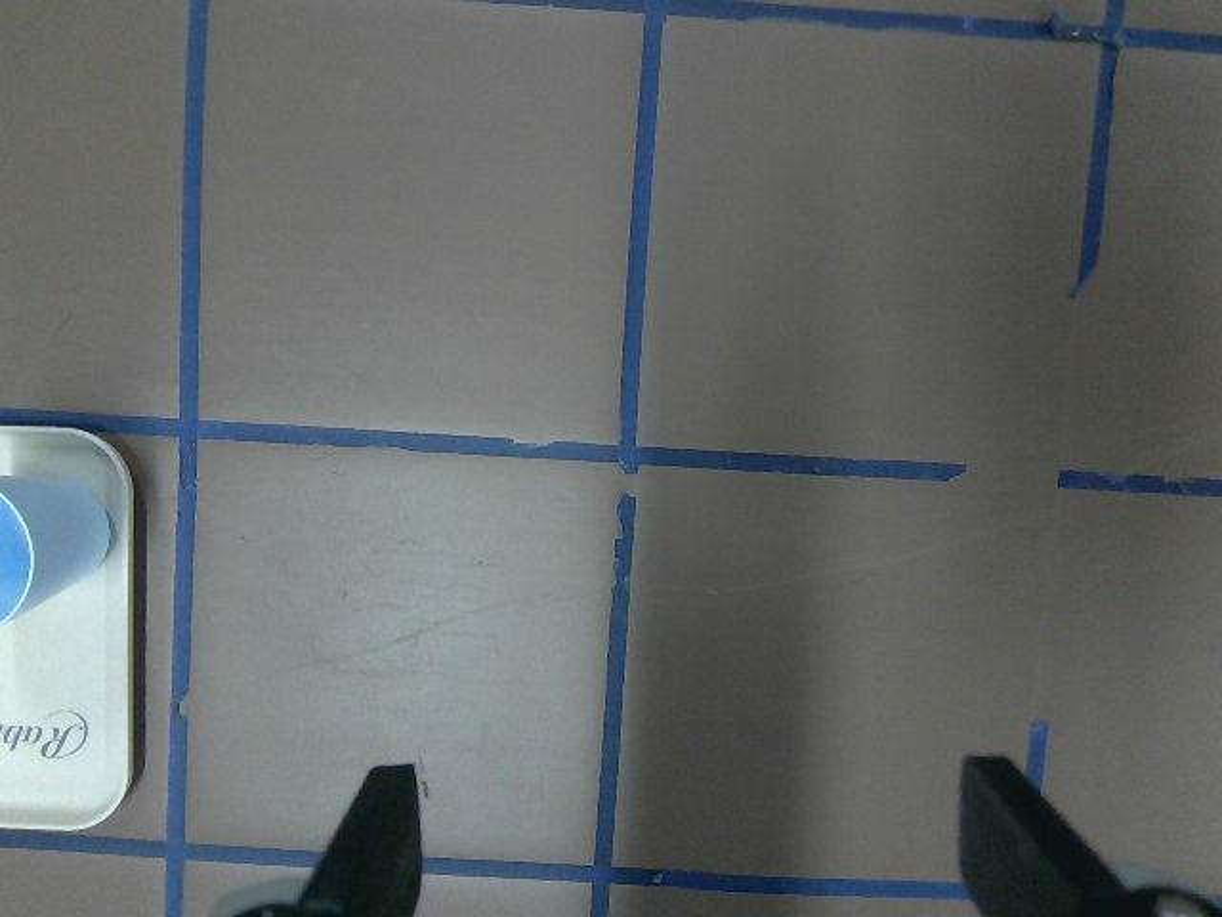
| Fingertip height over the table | 0.332 meters |
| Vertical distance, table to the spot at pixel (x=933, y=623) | 0.000 meters |
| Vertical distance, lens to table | 0.487 meters |
